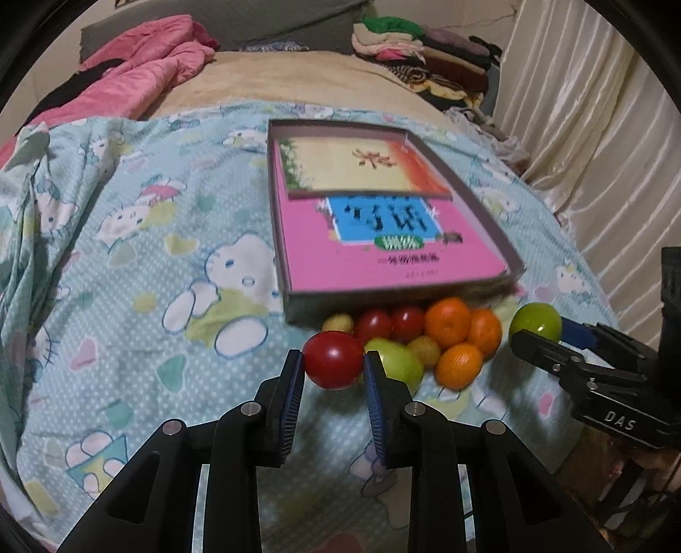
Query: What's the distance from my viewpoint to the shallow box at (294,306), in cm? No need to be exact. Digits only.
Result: 17
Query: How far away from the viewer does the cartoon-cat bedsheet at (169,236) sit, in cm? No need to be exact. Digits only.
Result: 19
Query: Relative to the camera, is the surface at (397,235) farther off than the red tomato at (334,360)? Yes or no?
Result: Yes
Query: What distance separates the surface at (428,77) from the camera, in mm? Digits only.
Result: 1222
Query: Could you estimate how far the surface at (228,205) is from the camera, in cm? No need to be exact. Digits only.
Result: 24
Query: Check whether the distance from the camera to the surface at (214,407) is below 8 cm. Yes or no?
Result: No
